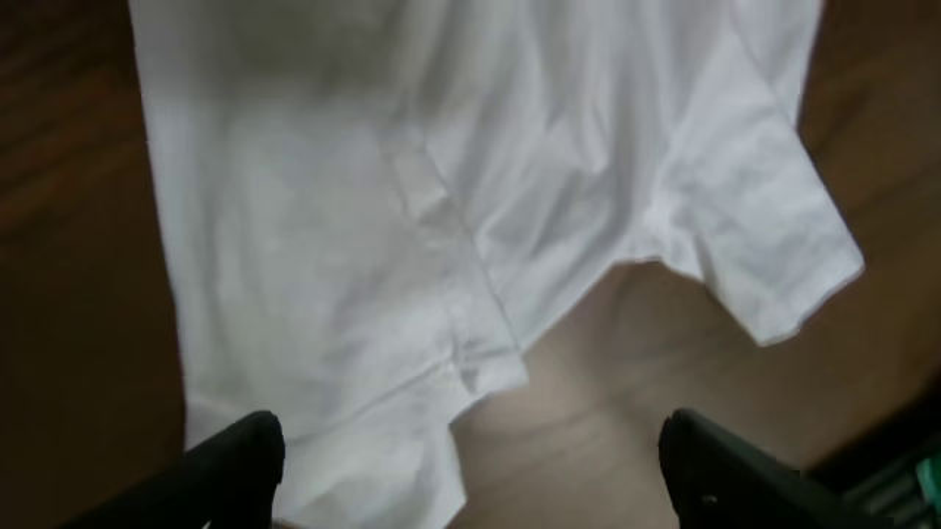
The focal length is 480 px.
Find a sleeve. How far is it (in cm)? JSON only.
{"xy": [765, 221], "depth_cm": 26.6}
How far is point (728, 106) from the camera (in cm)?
24.9
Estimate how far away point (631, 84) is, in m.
0.24
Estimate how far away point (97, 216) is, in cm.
22.5
